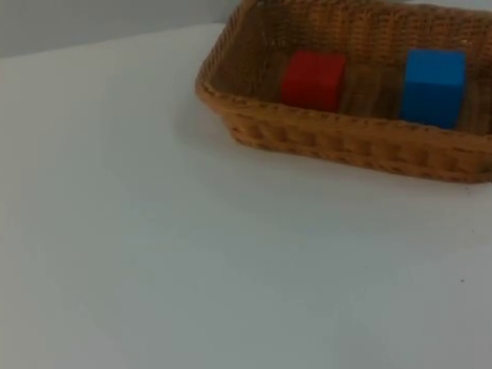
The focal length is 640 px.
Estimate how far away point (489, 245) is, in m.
0.514
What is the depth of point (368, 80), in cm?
64.6
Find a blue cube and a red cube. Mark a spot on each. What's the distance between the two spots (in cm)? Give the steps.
Blue cube: pixel (434, 79), depth ≈ 55.3 cm
Red cube: pixel (312, 84), depth ≈ 56.1 cm
Difference across the image ≈ 10.3 cm
Depth difference = 56.1 - 55.3 = 0.8 cm
Total distance = √(difference across the image² + depth difference²) = √(10.3² + 0.8²) = 10.3 cm
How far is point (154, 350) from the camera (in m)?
0.466
